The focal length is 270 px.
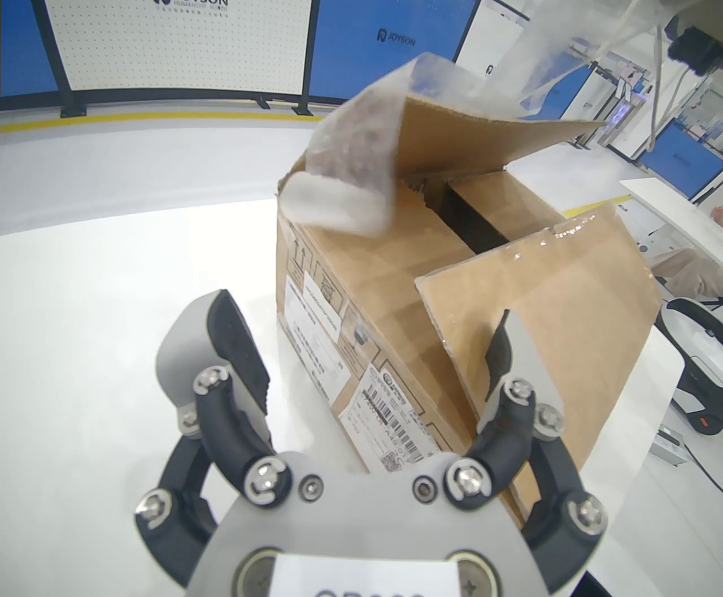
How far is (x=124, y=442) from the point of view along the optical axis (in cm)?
20.5

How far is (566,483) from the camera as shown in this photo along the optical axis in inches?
2.63

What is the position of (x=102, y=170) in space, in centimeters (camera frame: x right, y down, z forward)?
(-130.0, -62.5, 122.5)

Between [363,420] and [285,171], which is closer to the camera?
[363,420]

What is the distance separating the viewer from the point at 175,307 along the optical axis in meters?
0.28

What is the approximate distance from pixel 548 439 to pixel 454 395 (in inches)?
2.28

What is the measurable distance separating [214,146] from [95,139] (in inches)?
23.82

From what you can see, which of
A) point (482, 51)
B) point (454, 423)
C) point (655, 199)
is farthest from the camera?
point (482, 51)

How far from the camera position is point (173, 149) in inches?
57.80

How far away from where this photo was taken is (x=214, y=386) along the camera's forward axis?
7.4 cm

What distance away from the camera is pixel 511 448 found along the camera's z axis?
6.7 centimetres

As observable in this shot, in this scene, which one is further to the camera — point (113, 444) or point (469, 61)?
point (469, 61)

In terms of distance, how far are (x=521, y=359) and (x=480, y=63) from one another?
3.81m

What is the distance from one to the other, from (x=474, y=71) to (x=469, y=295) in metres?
3.74

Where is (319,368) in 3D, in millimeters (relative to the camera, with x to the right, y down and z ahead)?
(-42, 62, 238)

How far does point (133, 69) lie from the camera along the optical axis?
147.7 centimetres

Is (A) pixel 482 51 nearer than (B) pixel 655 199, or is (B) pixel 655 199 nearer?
(B) pixel 655 199

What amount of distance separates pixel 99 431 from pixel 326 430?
0.617 ft

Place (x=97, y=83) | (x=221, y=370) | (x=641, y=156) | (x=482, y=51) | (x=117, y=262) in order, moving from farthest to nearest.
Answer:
(x=641, y=156), (x=482, y=51), (x=97, y=83), (x=117, y=262), (x=221, y=370)

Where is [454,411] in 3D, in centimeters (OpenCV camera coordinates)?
(4.1, 5.4, 12.7)

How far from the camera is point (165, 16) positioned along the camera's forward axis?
4.472 feet

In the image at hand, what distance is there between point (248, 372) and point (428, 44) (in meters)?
3.24

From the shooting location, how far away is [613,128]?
15.744 feet
